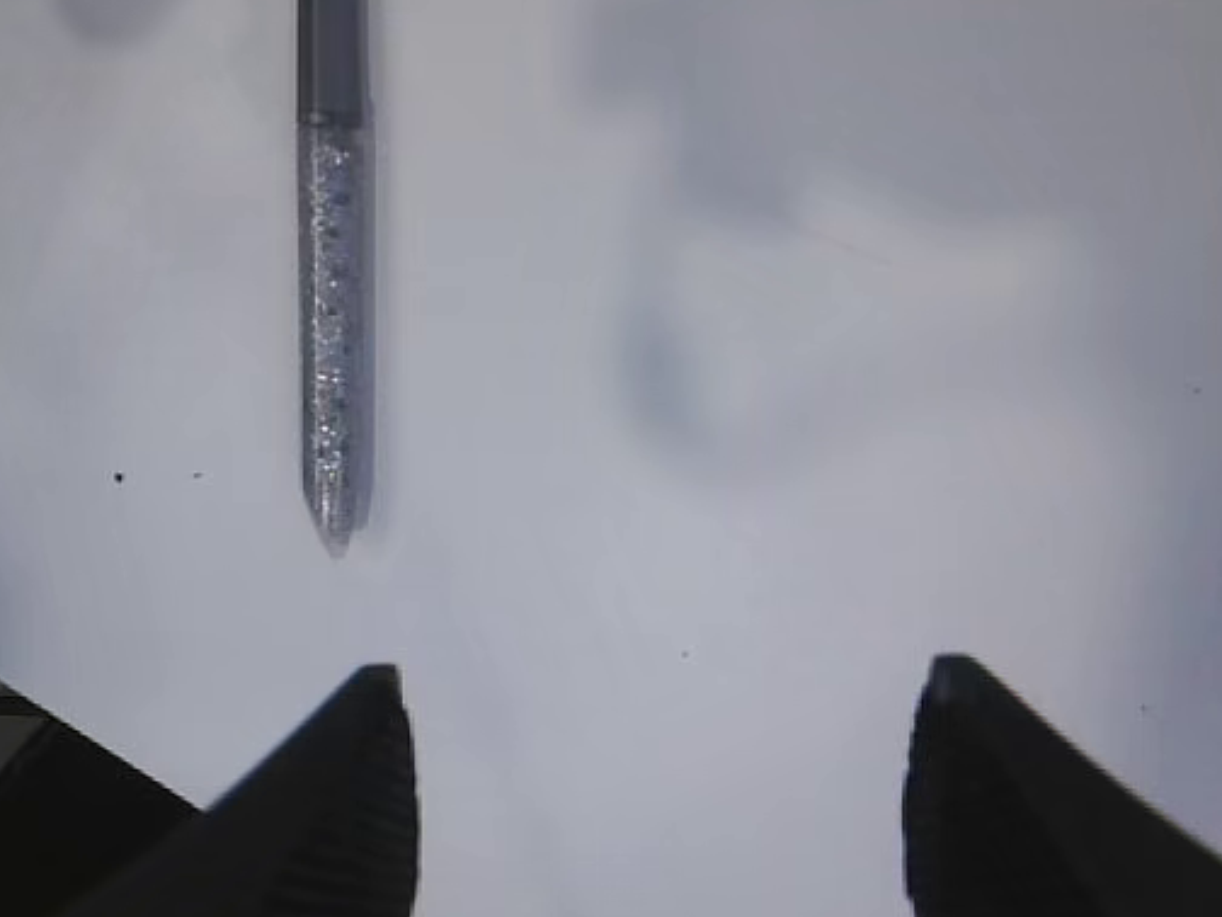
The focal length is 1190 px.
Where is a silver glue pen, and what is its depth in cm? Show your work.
Position in the image: (328, 246)
Edge pixels: (299, 257), (372, 257)
Span in pixels = 372 − 299 = 73 px
Actual span ≈ 1.6 cm
Distance from the camera = focal length × actual span ÷ span in pixels = 1190 × 1.6 ÷ 73 = 26.1 cm
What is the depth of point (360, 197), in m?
0.266
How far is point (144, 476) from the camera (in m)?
0.293
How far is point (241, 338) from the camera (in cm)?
28.2
